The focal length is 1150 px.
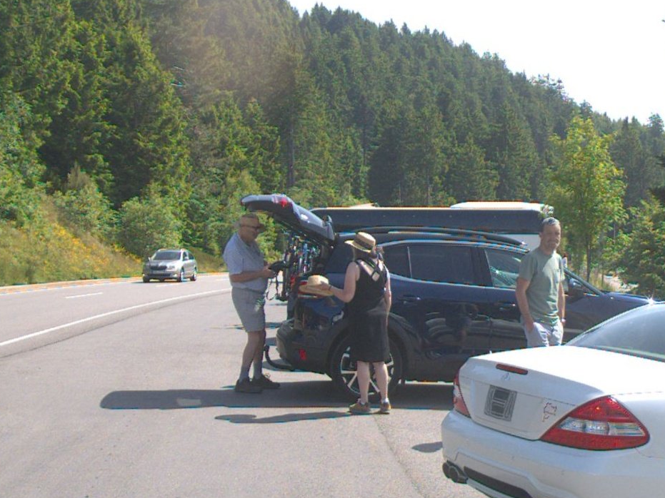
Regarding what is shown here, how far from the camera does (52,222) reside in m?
63.4

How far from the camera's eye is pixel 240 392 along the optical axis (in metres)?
12.0

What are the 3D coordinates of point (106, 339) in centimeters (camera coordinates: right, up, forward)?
(-338, -131, 1769)

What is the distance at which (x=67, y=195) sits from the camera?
66341mm

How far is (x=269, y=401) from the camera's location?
11.2m

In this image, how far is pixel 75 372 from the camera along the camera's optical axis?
44.4 feet

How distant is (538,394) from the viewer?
5.69 metres

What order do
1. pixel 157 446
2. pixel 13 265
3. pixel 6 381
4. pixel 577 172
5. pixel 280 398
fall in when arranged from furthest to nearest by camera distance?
pixel 13 265, pixel 577 172, pixel 6 381, pixel 280 398, pixel 157 446

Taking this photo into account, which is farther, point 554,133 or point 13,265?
point 13,265

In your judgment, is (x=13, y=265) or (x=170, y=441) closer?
(x=170, y=441)

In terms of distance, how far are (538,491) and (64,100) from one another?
74155mm

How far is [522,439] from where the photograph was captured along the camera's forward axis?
5730 mm

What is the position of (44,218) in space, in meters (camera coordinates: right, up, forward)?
(-15.25, 1.54, 62.85)

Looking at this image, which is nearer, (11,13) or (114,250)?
(11,13)

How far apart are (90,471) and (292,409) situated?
308cm

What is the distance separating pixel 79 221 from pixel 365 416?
58.5 meters

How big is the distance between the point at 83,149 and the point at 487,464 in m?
74.7

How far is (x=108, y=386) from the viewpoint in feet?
40.2

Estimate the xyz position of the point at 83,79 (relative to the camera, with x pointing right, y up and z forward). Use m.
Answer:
(-16.38, 10.66, 77.84)

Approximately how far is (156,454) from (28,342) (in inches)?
377

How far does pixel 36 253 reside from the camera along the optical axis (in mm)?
54668

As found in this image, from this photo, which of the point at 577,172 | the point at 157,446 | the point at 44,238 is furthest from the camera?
the point at 44,238

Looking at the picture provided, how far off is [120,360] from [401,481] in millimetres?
7863
